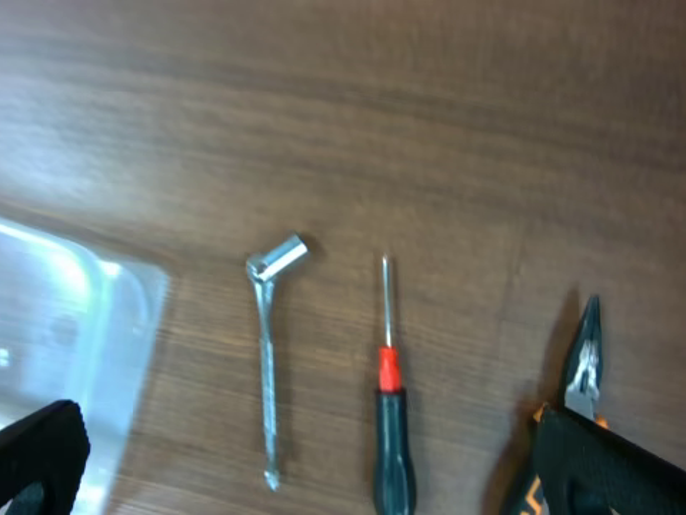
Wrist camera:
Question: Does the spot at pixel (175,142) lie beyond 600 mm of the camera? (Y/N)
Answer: N

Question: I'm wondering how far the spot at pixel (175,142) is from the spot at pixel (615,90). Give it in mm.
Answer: approx. 247 mm

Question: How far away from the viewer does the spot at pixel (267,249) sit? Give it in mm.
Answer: approx. 263 mm

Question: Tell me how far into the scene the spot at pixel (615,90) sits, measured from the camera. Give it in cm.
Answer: approx. 26.2 cm

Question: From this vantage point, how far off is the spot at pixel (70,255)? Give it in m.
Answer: approx. 0.262 m

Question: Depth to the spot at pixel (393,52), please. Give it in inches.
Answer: approx. 10.3 in

